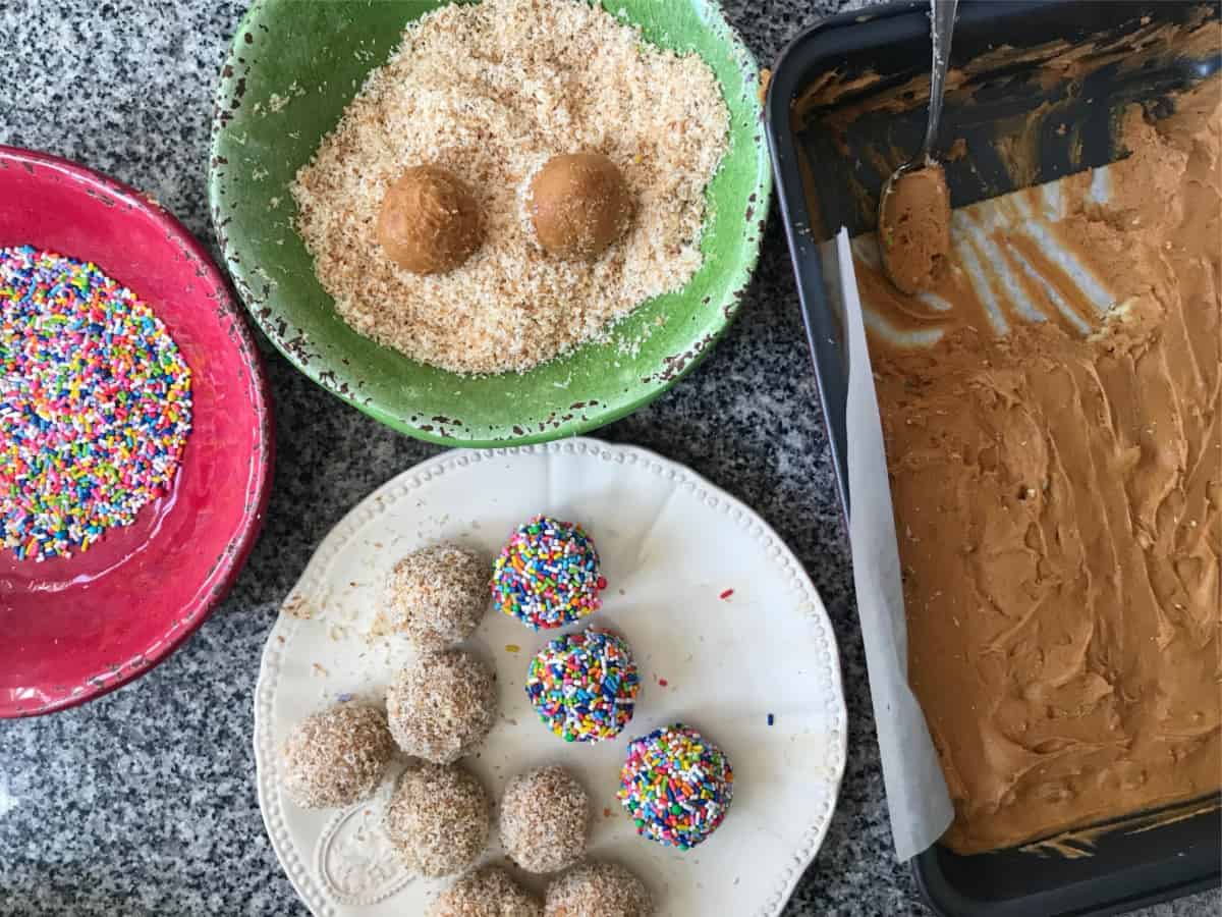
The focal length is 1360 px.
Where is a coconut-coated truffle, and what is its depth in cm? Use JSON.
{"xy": [337, 756], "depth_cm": 45.0}
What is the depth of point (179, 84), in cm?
47.6
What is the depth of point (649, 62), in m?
0.45
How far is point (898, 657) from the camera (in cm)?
42.6
